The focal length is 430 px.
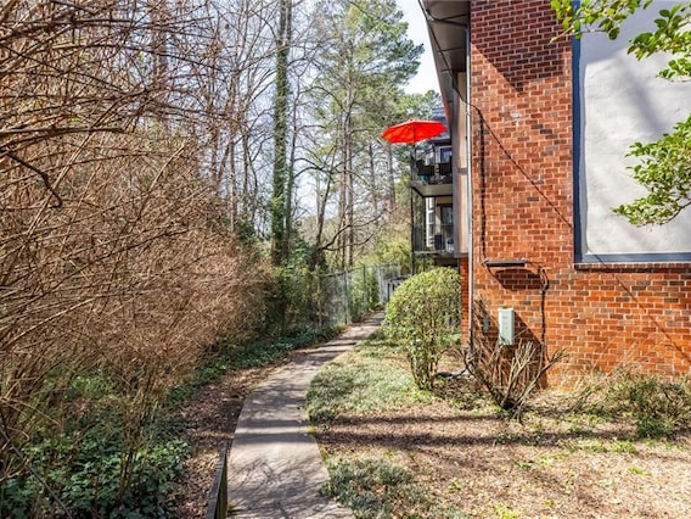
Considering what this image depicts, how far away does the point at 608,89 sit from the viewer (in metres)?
5.41

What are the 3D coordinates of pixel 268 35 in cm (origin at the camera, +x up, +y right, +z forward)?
(593, -205, 1147)

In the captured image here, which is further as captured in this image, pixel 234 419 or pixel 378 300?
pixel 378 300

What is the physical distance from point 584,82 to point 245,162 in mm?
6903

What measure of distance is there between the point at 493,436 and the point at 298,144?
1141cm

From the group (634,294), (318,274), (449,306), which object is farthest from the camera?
(318,274)

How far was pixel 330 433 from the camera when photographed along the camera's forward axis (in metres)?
4.75

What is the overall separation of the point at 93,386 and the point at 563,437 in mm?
4440

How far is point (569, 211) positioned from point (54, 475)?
589cm

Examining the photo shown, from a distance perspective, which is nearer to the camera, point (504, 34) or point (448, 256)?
point (504, 34)

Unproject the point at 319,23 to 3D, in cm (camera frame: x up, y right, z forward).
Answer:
(678, -75, 1241)

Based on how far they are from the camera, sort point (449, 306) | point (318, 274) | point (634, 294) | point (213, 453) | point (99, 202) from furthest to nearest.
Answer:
point (318, 274) → point (449, 306) → point (634, 294) → point (213, 453) → point (99, 202)

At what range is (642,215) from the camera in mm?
4469

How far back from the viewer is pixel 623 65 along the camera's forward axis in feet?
17.5

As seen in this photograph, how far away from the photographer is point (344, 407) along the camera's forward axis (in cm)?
544

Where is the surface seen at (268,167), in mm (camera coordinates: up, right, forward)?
(2617, -2196, 12297)

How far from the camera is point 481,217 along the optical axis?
5.94 metres

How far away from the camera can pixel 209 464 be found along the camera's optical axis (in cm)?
420

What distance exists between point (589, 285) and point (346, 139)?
12.1m

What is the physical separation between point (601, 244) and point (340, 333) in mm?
7622

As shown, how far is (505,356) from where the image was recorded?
5.76 m

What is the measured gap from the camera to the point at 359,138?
64.8ft

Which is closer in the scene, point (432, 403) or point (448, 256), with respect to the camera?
point (432, 403)
